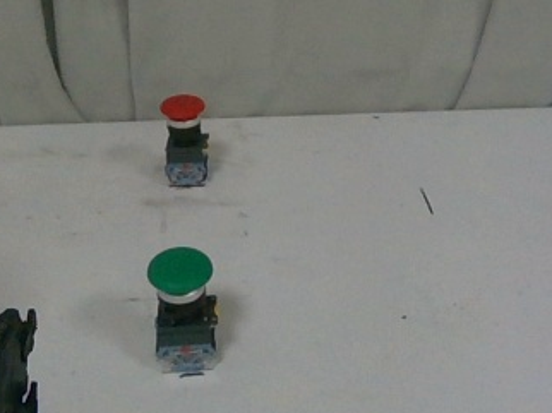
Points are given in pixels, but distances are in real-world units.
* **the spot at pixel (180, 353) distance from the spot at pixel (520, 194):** 34.2 centimeters
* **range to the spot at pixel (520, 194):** 60.4 centimeters
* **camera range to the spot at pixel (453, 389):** 43.0 centimeters
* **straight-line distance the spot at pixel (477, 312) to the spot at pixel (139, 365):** 23.2 centimeters
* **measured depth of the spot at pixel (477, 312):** 48.6 centimeters
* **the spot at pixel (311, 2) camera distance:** 62.7 centimeters
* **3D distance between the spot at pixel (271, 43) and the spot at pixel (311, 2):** 5.5 centimeters
